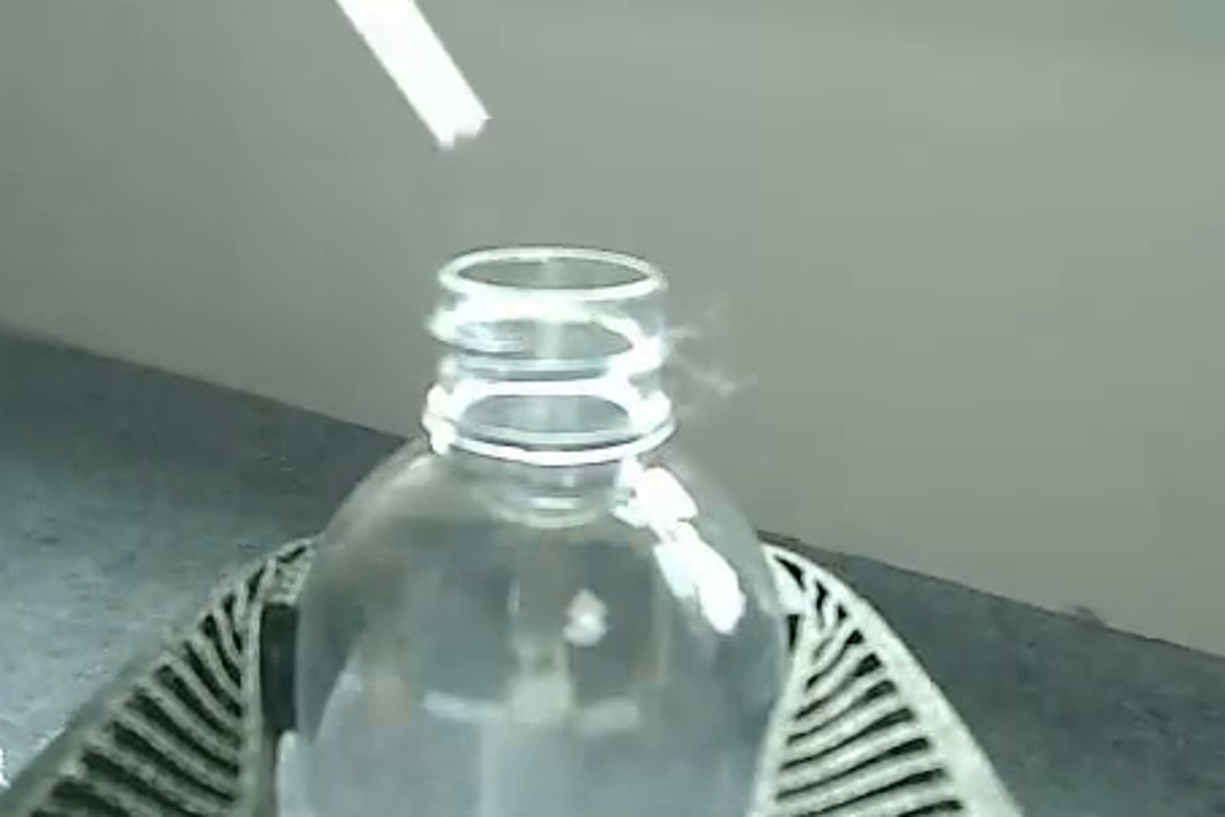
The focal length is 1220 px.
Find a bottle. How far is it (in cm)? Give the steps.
Position in the image: (542, 634)
Edge pixels: (301, 615), (780, 615)
Size in pixels = 780 - 301 = 479 px
Real size ≈ 4.3 cm
Depth = focal length * real size / size in pixels = 1220 * 4.3 / 479 = 11.0 cm
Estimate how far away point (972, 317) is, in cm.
44.5
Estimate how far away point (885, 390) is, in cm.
46.6
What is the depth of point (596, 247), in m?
0.507
